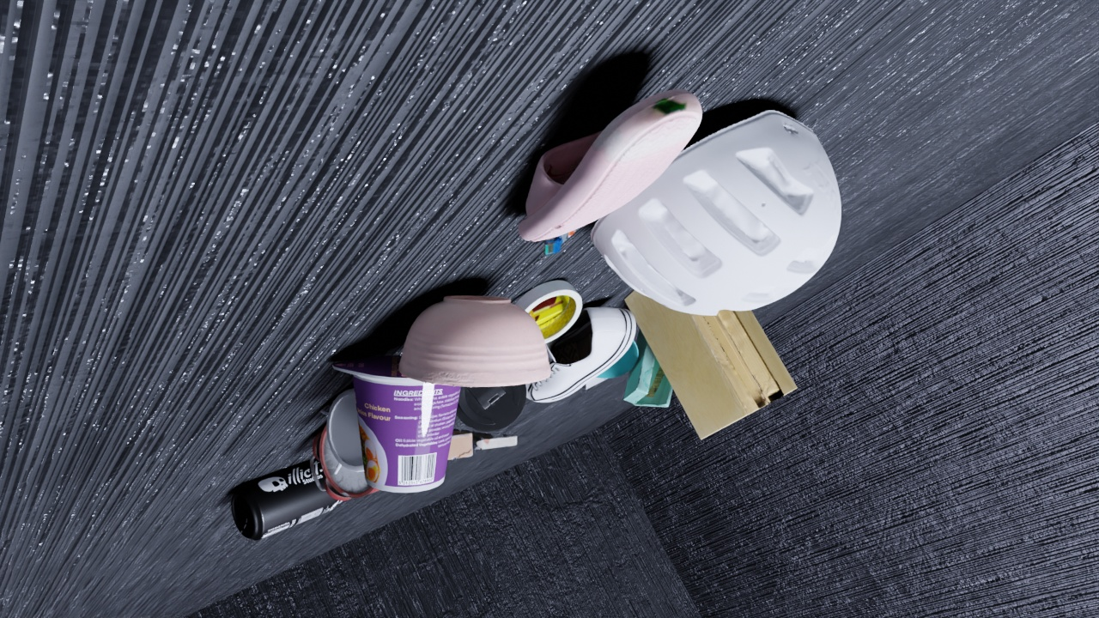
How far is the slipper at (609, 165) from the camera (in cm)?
59.6
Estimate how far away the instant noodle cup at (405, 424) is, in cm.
81.7
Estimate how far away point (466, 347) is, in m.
0.742
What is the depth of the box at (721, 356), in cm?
117.7
